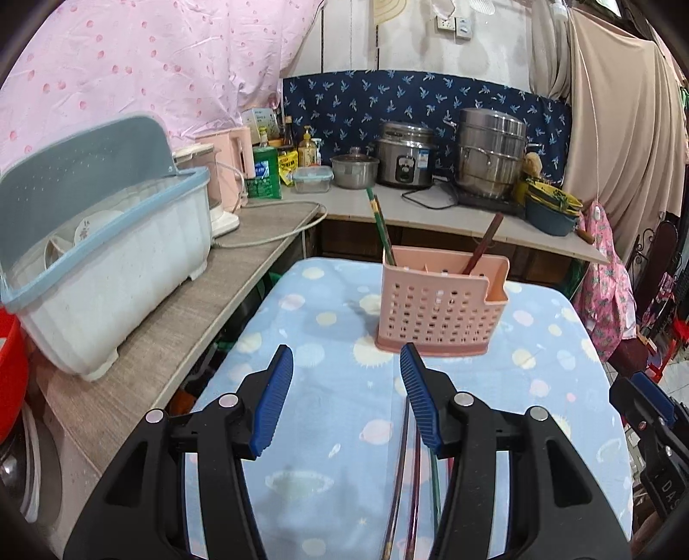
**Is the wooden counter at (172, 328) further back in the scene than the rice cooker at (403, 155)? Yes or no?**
no

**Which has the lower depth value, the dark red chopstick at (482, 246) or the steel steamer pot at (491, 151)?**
Should be the dark red chopstick.

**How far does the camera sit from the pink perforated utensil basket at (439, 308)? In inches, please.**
Roughly 13.0 in.

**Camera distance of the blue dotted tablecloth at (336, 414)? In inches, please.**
Roughly 12.0 in from the viewpoint.

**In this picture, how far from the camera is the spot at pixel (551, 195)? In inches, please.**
Around 25.6 in.

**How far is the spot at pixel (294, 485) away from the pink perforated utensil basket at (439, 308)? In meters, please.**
The distance is about 0.282 m.

